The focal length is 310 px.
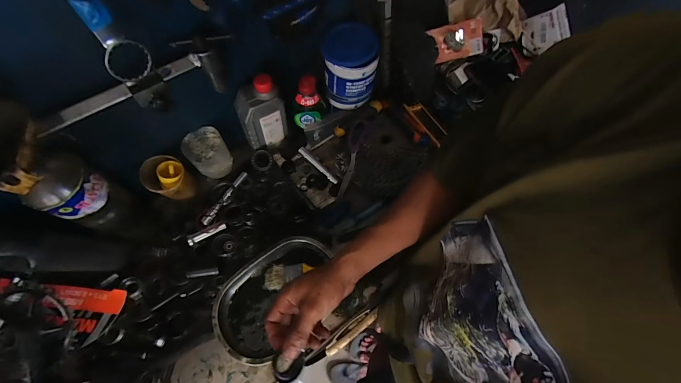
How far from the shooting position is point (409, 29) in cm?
60.6

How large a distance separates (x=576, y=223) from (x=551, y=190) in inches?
1.00

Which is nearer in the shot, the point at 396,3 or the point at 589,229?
the point at 589,229

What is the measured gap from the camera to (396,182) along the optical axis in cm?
61.5

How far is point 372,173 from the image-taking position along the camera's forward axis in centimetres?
62.0

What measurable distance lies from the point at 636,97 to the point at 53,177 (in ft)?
1.87

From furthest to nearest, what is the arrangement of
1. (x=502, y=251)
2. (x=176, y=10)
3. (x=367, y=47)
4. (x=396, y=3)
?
1. (x=396, y=3)
2. (x=367, y=47)
3. (x=176, y=10)
4. (x=502, y=251)

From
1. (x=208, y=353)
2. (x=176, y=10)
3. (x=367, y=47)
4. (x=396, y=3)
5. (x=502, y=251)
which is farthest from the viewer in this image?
(x=396, y=3)

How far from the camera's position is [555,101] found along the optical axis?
209 millimetres

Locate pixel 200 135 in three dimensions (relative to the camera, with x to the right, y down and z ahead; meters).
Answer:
(-0.264, -0.105, 0.578)

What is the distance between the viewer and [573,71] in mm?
200

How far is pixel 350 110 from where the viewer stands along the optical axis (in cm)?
65.0

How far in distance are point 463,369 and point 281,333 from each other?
0.737 ft

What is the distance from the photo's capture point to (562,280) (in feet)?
0.62

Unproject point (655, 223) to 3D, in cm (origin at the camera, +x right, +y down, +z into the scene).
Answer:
(15.8, 1.6, 15.4)

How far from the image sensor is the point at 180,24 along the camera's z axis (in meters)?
0.40

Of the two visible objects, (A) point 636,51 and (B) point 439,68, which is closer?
(A) point 636,51

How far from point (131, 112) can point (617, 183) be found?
1.879ft

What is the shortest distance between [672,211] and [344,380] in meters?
1.30

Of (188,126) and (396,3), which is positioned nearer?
(188,126)

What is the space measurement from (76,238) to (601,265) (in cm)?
60.7

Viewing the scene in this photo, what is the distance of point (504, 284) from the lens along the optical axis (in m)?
0.23

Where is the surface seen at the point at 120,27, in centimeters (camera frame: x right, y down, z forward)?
(-27.4, -20.4, 38.1)
